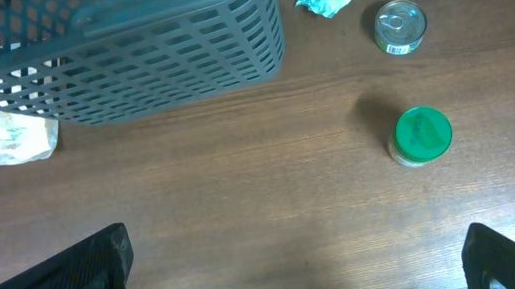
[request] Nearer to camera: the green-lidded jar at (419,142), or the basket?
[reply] the basket
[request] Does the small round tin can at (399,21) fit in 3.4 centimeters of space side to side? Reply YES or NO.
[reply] NO
